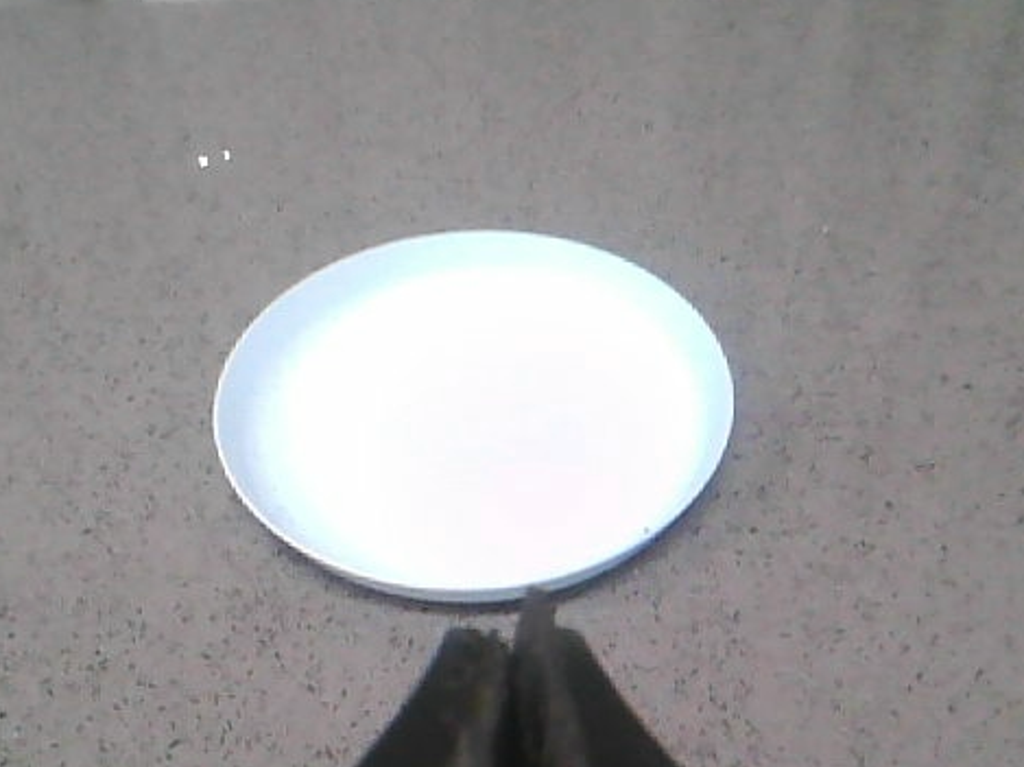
Q: In the real world, how wide is the plate at pixel (463, 416)? Answer in centimeters.
A: Approximately 18.0 centimetres.
